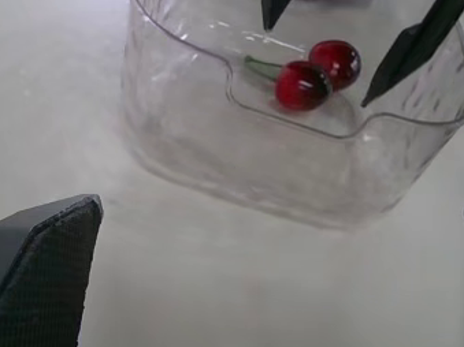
Prompt: How far from the camera would you say the cherry at pixel (337, 56) is?
Response: 30.7 centimetres

Prompt: I need the width of the cherry at pixel (337, 56).
Response: 2.9 centimetres

